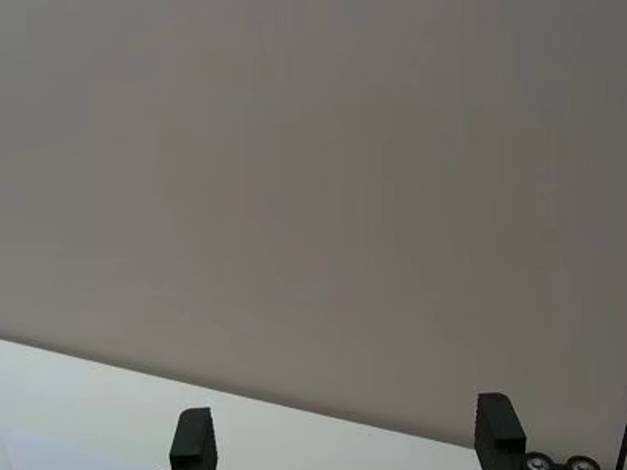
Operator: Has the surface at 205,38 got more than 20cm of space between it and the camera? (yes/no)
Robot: Yes.
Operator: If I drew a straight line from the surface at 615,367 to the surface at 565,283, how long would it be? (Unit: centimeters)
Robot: 7.0
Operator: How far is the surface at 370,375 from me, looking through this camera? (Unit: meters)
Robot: 0.479
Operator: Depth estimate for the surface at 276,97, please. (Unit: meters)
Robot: 0.448
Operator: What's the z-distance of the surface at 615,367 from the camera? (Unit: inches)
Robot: 16.7
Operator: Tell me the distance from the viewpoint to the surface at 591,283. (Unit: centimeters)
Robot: 41.5
